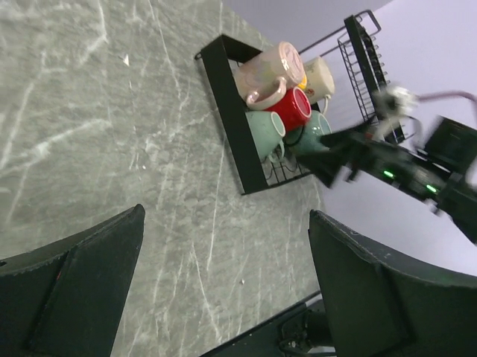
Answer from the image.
Looking at this frame, how far are the fingertips from the rack at pixel x=229, y=111 in cm?
38cm
